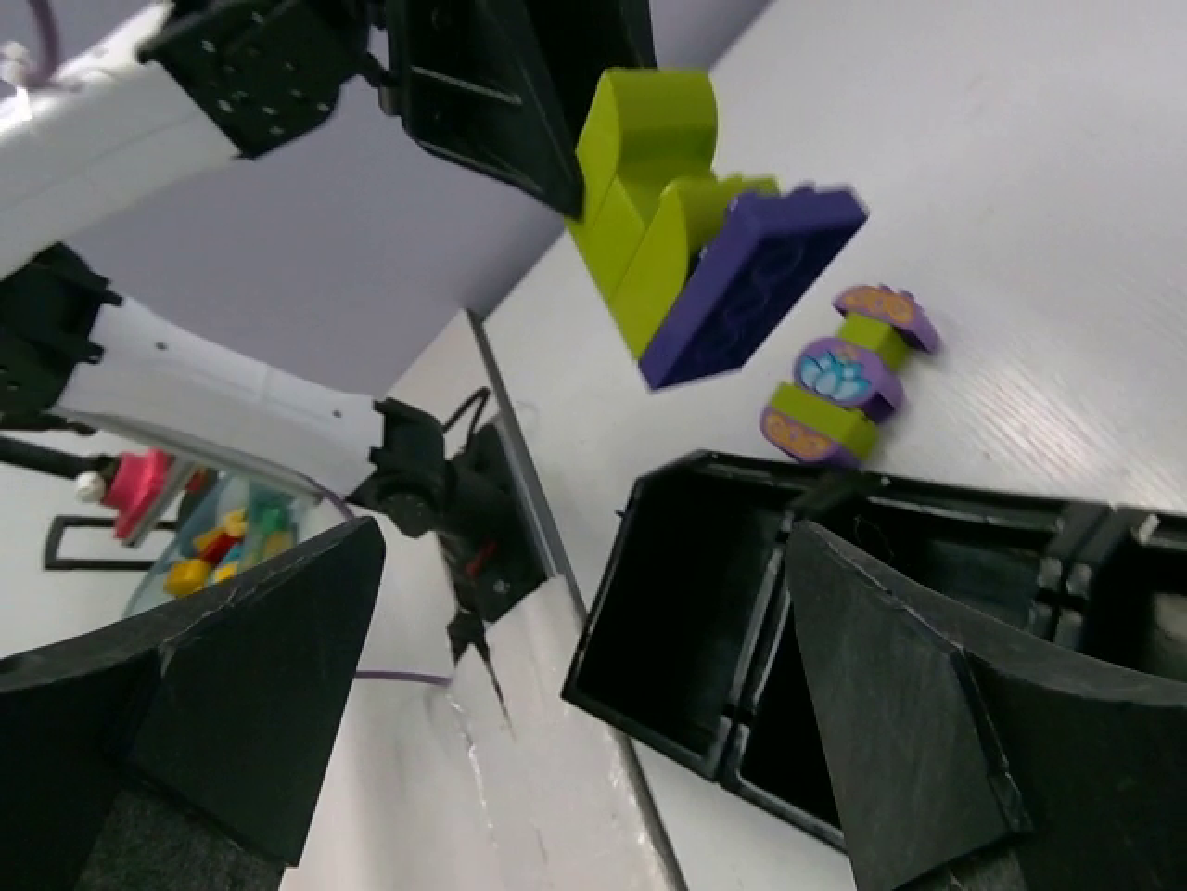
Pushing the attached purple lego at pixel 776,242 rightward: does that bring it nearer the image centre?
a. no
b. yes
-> a. no
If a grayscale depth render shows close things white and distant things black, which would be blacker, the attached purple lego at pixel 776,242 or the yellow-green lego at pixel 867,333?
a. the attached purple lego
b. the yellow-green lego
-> b. the yellow-green lego
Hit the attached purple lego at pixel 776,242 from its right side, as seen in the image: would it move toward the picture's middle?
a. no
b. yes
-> b. yes
